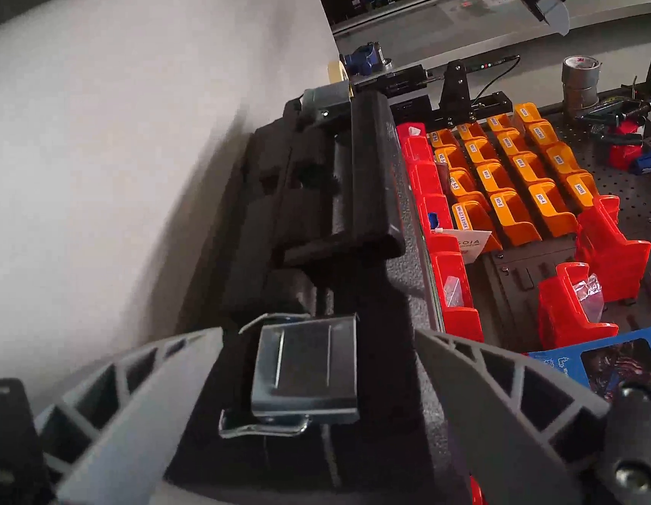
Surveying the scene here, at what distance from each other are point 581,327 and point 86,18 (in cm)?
53.6

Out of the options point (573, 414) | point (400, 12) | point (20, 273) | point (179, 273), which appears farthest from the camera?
point (400, 12)

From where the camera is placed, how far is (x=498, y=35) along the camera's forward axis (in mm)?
1317

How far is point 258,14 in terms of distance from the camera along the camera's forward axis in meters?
0.370

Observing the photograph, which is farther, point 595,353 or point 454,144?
point 454,144

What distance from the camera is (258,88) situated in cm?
33.1

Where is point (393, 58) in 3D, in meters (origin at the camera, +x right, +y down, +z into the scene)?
(0.296, -0.841, 1.533)

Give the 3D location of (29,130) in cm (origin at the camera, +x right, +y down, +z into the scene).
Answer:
(-10.4, -4.2, 11.4)

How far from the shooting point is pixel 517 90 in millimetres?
1263

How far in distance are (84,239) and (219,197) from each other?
10.6 centimetres

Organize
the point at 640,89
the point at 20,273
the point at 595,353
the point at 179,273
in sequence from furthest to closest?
the point at 640,89 → the point at 595,353 → the point at 179,273 → the point at 20,273

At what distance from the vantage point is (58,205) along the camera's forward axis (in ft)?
0.402

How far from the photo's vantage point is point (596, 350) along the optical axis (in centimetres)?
36.8

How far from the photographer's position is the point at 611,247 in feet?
1.577

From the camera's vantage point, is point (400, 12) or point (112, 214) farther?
point (400, 12)

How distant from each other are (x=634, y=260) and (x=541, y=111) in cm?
63.1

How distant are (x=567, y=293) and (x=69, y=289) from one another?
0.525 metres

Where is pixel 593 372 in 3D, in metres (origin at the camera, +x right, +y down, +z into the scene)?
(0.279, 0.126, 0.357)

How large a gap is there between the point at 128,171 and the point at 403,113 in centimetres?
90.4

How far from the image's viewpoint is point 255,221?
0.191 m

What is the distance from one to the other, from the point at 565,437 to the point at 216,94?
10.58 inches

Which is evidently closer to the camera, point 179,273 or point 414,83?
point 179,273

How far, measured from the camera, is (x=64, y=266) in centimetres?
12.1
